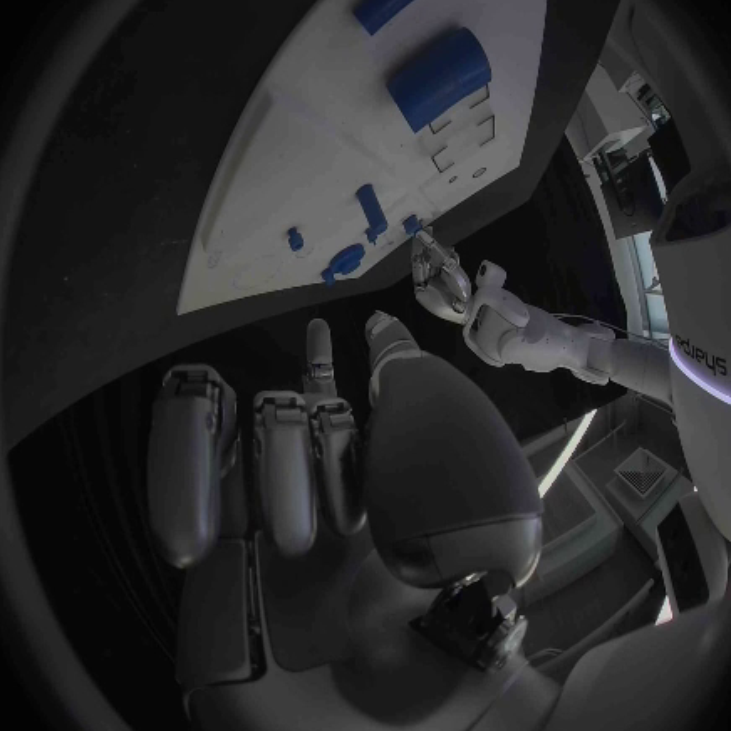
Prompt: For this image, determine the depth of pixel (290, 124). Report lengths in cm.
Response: 9.6 cm.

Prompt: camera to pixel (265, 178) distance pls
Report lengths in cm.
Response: 12.0 cm from the camera.

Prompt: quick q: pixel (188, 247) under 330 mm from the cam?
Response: yes

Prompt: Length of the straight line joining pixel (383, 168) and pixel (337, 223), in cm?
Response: I'd say 7.0 cm.

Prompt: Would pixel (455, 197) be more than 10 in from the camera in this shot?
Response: yes

